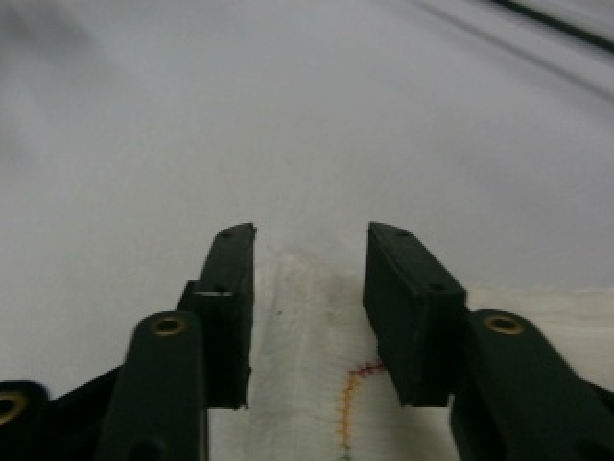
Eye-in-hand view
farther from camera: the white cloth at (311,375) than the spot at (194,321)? Yes
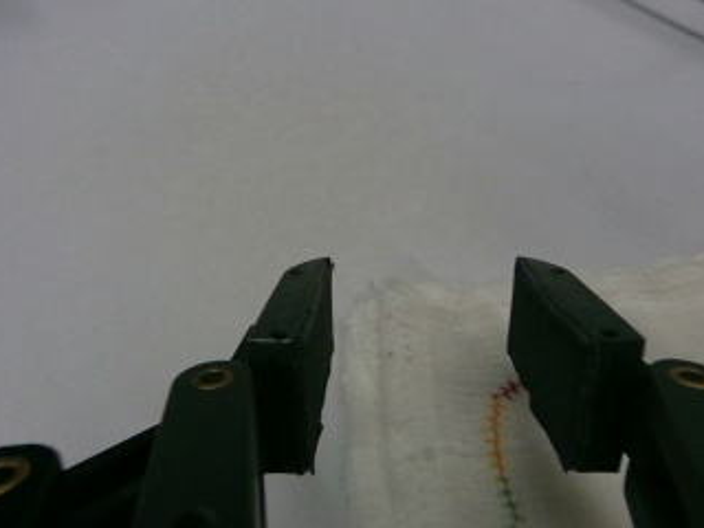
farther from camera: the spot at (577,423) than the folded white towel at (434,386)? No
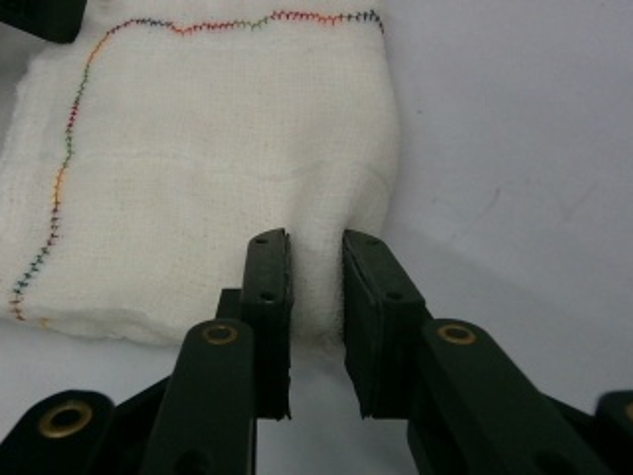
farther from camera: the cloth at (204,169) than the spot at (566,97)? No
